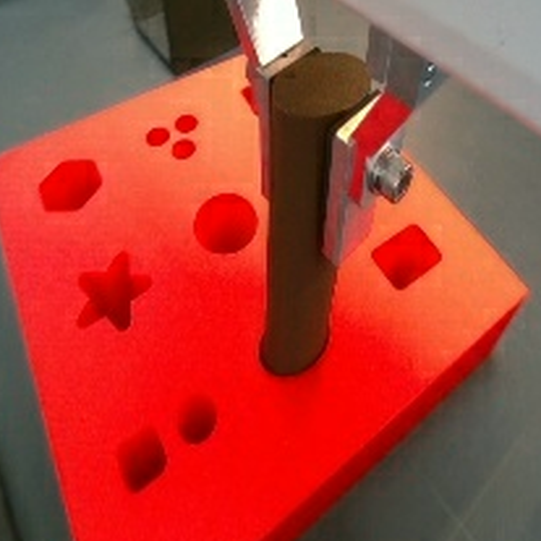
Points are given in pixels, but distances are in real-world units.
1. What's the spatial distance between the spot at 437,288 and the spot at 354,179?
0.125 m
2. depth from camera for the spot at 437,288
0.214 m
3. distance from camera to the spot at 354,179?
0.112 m
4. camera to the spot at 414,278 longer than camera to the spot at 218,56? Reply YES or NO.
NO
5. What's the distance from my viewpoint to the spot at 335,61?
0.127 m
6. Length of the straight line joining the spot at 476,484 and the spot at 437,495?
0.023 m
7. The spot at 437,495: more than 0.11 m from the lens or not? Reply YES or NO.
YES
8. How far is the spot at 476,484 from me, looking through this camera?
0.212 m
